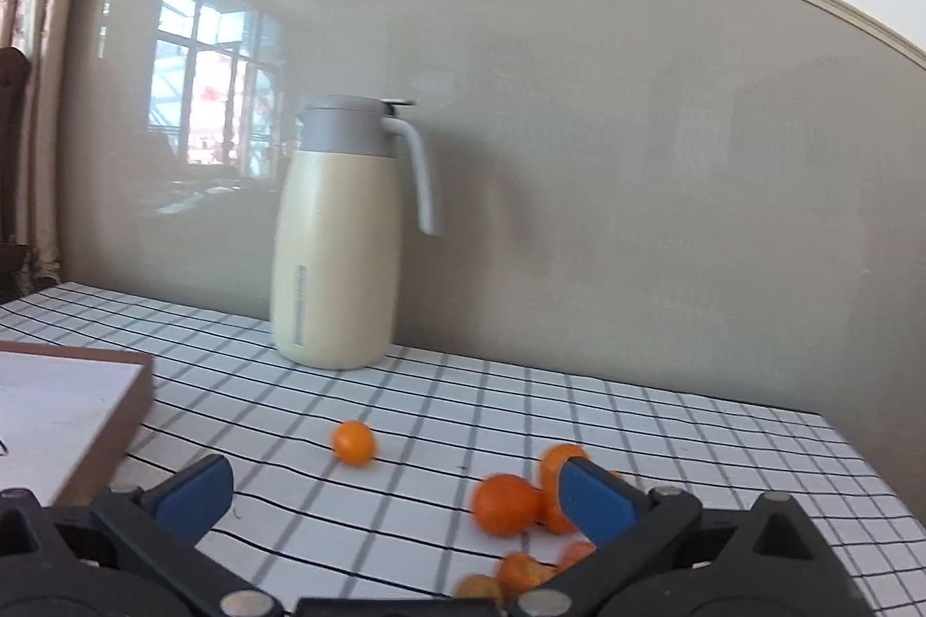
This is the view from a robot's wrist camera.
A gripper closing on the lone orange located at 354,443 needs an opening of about 0.032 m.
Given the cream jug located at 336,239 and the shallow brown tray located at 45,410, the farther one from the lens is the cream jug.
